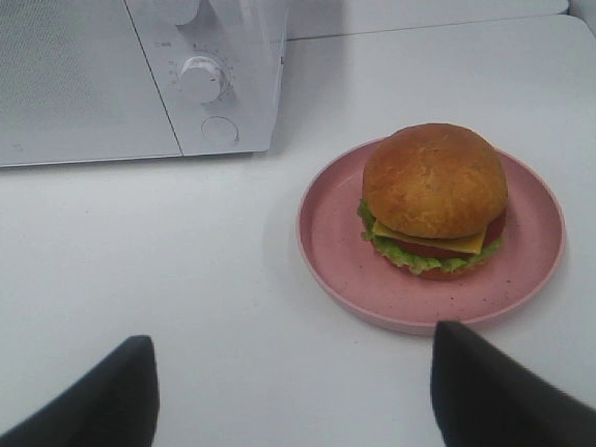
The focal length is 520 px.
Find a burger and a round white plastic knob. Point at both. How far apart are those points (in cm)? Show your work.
Burger: pixel (434, 187), depth ≈ 36.0 cm
Round white plastic knob: pixel (204, 82), depth ≈ 44.6 cm
Gap in the image plane ≈ 19.8 cm
Depth gap = 44.6 - 36.0 = 8.6 cm
Total distance = √(gap in the image plane² + depth gap²) = √(19.8² + 8.6²) = 21.6 cm
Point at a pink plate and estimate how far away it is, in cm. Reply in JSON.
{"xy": [400, 301], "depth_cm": 40.8}
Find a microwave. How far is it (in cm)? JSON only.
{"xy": [61, 80], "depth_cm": 47.1}
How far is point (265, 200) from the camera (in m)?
0.503
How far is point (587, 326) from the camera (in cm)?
38.1
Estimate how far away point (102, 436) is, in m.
0.088
